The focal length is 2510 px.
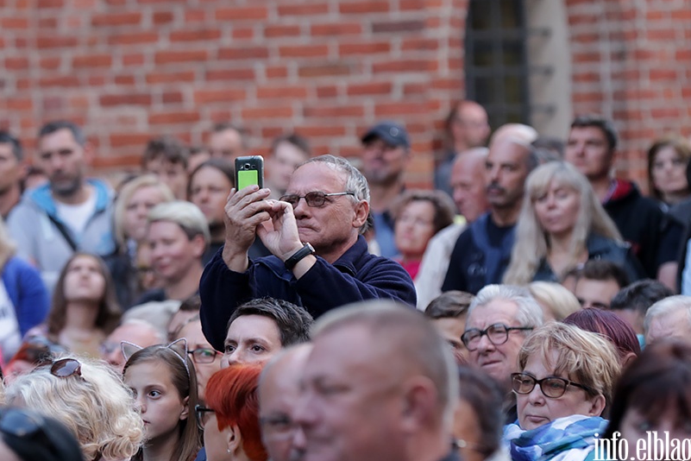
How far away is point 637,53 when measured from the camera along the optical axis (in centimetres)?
1902

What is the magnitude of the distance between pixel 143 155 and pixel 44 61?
1.37 metres

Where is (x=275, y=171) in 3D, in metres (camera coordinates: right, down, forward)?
(-0.46, -0.39, 16.39)

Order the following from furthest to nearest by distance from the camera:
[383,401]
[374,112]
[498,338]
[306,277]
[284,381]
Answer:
1. [374,112]
2. [498,338]
3. [306,277]
4. [284,381]
5. [383,401]

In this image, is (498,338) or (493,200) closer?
(498,338)

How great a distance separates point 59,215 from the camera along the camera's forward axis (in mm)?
16637

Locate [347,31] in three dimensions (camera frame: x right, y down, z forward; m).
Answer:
(0.01, -1.42, 17.90)

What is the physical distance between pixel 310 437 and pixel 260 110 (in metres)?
13.1

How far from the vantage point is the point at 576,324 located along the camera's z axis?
29.6ft

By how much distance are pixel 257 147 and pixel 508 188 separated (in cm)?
433

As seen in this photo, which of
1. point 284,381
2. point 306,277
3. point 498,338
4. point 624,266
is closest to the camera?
point 284,381

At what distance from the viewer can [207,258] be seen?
14.4 m

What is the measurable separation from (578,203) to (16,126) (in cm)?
651

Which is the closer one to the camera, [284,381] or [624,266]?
[284,381]

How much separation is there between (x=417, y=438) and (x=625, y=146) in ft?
47.0

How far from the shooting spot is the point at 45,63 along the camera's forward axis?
1865cm

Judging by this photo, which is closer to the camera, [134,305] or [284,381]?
[284,381]

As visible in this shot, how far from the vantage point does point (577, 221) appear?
13.4 meters

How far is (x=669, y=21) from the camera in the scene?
19046 mm

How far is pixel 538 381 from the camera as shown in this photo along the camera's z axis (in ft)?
26.9

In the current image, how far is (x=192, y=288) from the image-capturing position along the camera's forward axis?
14.1m

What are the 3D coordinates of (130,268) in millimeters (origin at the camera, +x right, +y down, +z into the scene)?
(-1319, 230, 15428)

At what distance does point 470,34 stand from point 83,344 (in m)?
6.79
